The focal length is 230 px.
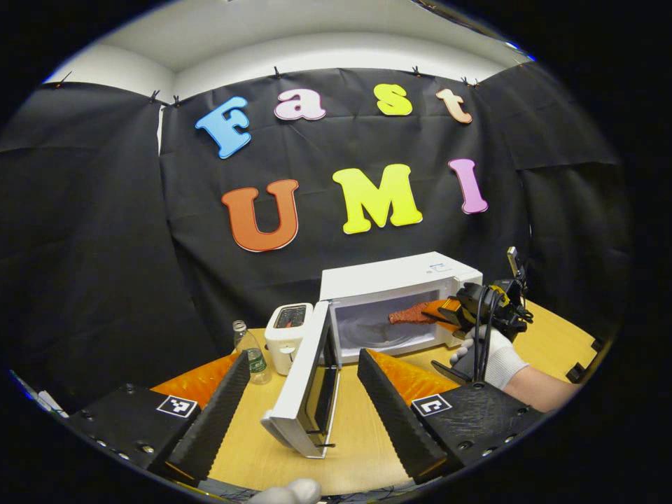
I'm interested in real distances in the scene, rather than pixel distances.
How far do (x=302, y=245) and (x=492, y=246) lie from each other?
889mm

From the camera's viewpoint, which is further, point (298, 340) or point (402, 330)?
point (402, 330)

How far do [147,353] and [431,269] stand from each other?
97.3 centimetres

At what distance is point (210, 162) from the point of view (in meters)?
0.74

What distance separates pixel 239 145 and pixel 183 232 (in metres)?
0.46

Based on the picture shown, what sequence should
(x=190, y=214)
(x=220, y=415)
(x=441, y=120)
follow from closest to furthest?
(x=220, y=415) → (x=190, y=214) → (x=441, y=120)

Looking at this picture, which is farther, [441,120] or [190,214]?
[441,120]

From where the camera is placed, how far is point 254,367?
0.43 meters

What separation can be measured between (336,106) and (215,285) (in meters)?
1.02

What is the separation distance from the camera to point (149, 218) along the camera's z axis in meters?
0.60

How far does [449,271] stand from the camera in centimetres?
50.3

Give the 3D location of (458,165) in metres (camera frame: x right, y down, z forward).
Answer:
(0.582, -0.451, 0.861)

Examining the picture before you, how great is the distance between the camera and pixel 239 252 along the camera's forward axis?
2.626ft

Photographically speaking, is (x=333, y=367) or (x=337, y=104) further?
(x=337, y=104)

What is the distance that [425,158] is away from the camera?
2.857 ft

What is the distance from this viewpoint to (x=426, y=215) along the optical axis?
89.7 centimetres

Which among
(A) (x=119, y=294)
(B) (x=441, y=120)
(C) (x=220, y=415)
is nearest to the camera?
(C) (x=220, y=415)

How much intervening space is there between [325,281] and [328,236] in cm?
31.1

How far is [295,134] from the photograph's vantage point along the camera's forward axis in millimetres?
798

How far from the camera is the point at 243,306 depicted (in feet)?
2.72

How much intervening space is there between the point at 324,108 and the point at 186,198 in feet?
2.40

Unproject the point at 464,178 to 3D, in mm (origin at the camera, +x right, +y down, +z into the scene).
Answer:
(609, -381, 869)

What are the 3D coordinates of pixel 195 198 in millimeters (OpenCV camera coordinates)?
(-544, -245, 730)
